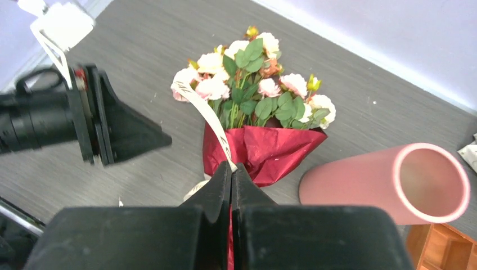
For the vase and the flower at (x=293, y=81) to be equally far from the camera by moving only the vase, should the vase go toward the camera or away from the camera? away from the camera
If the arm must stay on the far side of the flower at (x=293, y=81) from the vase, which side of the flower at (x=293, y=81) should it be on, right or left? left
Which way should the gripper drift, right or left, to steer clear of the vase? left
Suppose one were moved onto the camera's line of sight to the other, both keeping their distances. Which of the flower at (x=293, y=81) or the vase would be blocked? the flower
